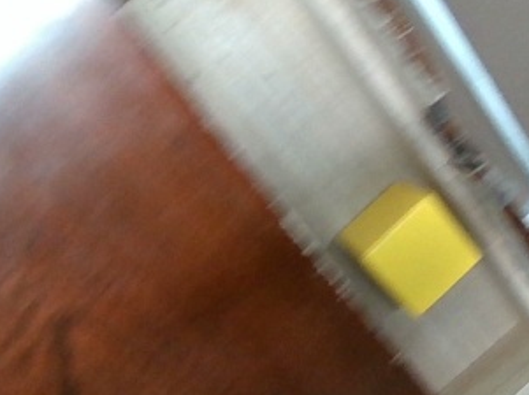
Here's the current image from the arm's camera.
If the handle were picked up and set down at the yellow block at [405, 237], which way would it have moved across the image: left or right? Left.
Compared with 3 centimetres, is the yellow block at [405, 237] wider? Yes.
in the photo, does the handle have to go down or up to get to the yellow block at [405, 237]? Down.
